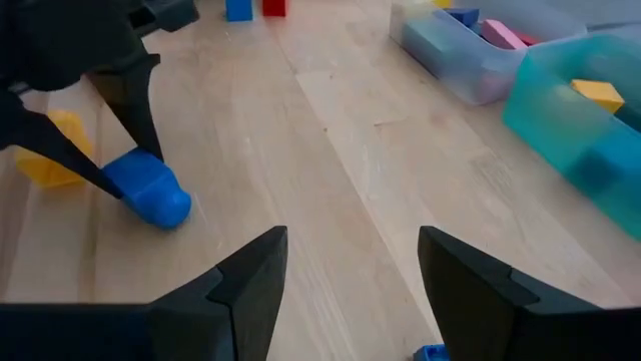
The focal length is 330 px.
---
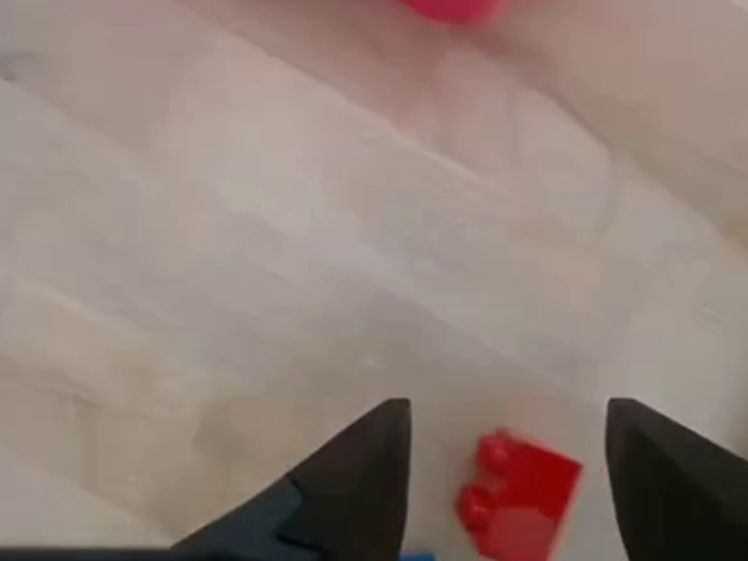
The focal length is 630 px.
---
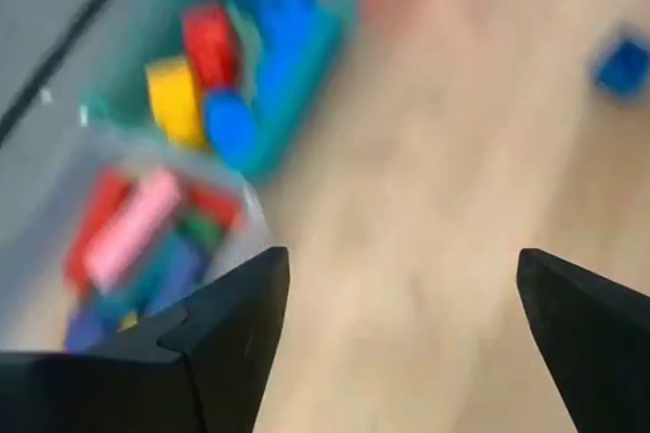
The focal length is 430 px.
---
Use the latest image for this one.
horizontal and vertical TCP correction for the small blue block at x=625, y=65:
0.162 m right and 0.043 m up
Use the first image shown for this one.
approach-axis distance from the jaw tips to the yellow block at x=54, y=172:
0.128 m
